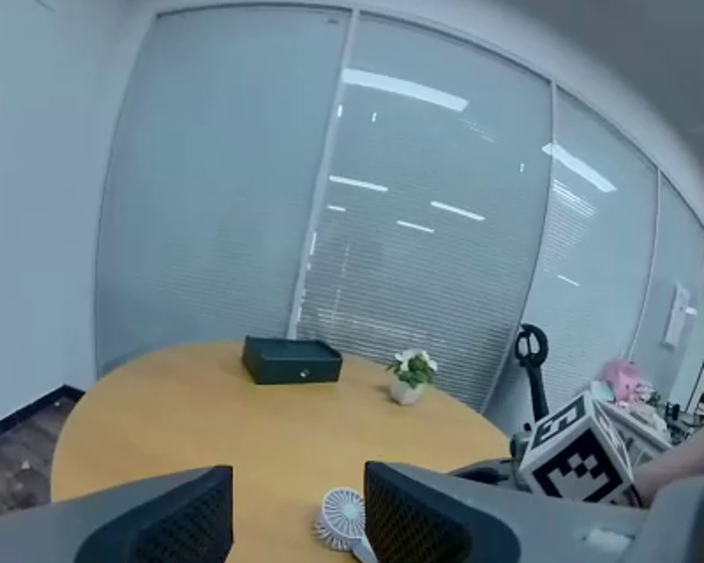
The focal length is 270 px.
(1) What depth would a depth sensor at the camera report for pixel x=196, y=92?
A. 107.5 cm
B. 49.0 cm
Solution: A. 107.5 cm
(2) So which is further, pixel x=246, y=375 or pixel x=228, y=172?
A. pixel x=246, y=375
B. pixel x=228, y=172
Solution: B. pixel x=228, y=172
(3) Length of the straight line joining pixel x=316, y=237 and pixel x=228, y=172?
A. 98.5 cm
B. 50.7 cm
C. 191.5 cm
Solution: B. 50.7 cm
(4) Work out how far pixel x=223, y=345 is from pixel x=196, y=92.
A. 124.5 cm
B. 196.8 cm
C. 311.0 cm
Solution: A. 124.5 cm
(5) how much farther is pixel x=316, y=237 compared to pixel x=223, y=345
A. 39.8 cm
B. 24.4 cm
Solution: A. 39.8 cm
(6) Estimate the true distance between pixel x=246, y=375 and pixel x=175, y=329.
A. 22.2 cm
B. 41.5 cm
C. 77.6 cm
Solution: C. 77.6 cm
(7) What is the distance between the camera and pixel x=136, y=138?
A. 190.3 cm
B. 104.7 cm
Solution: B. 104.7 cm
(8) What is the distance between the camera and pixel x=175, y=329?
A. 467.4 cm
B. 228.1 cm
C. 111.3 cm
D. 54.3 cm
Solution: C. 111.3 cm
